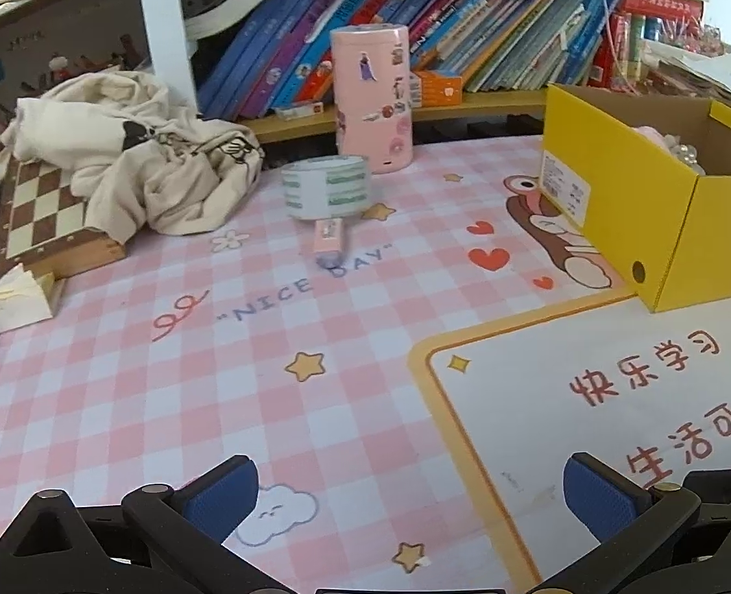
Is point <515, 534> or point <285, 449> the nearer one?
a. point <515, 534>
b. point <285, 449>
a
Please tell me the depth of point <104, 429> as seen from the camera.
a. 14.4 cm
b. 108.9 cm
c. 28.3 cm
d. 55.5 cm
c
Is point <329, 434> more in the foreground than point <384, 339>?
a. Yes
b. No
a
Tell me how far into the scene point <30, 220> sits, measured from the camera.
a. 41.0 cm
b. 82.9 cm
a
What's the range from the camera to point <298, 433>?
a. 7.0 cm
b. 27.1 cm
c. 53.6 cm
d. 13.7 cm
b
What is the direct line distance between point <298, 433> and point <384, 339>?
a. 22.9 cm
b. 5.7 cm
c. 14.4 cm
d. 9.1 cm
d
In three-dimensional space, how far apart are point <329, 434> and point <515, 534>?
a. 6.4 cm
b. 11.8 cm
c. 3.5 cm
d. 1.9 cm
b
